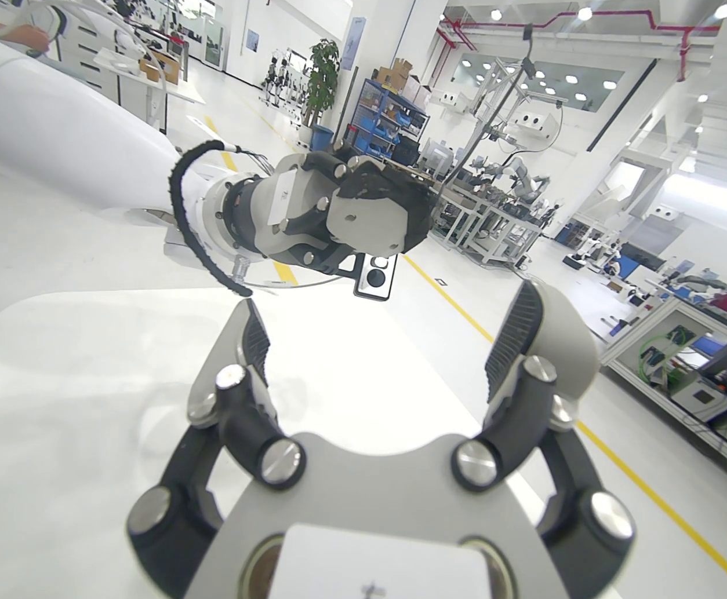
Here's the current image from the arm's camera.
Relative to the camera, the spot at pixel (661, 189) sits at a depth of 430.6 cm.
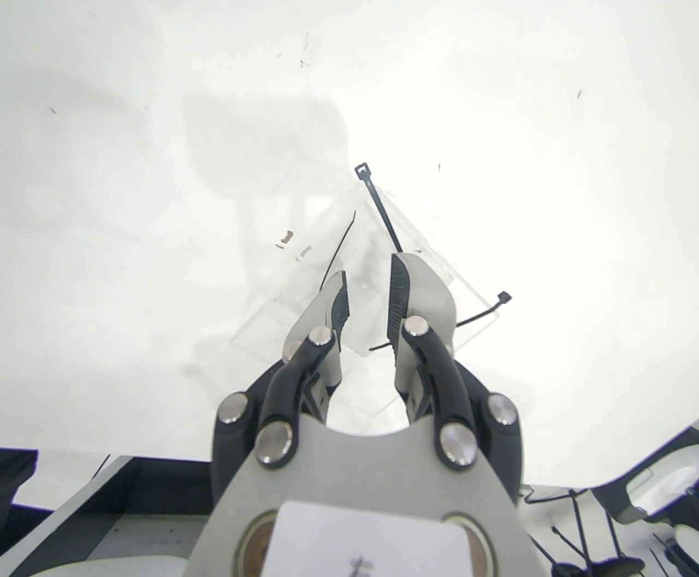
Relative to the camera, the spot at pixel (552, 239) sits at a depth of 15.6 cm.
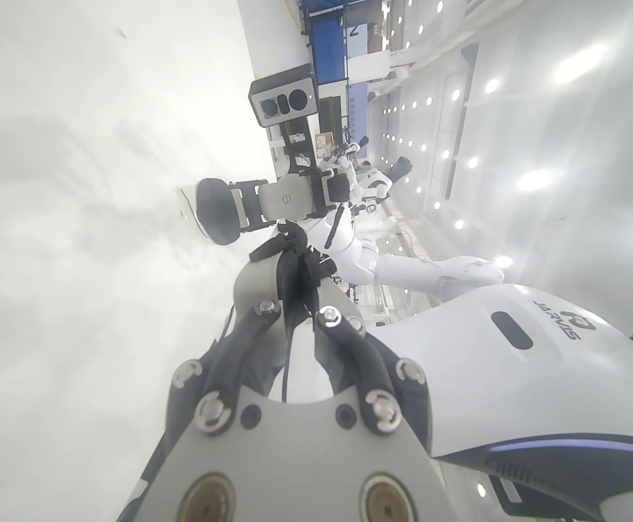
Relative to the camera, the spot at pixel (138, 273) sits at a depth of 25.8 cm.
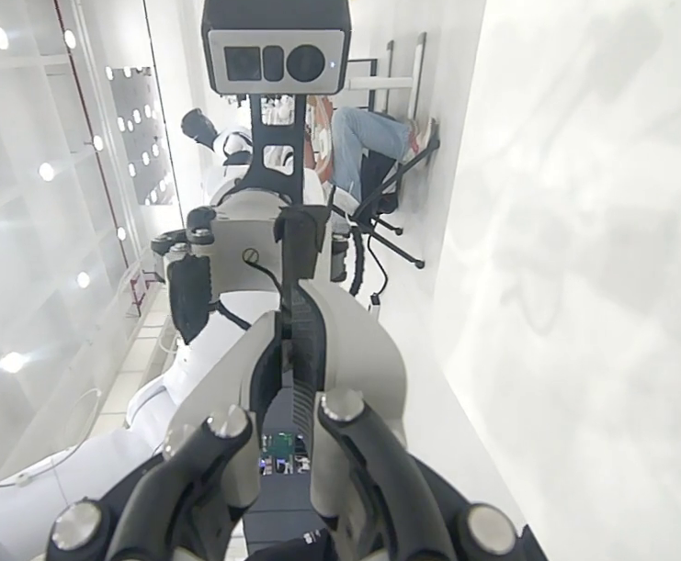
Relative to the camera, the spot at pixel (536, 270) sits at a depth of 30.5 cm.
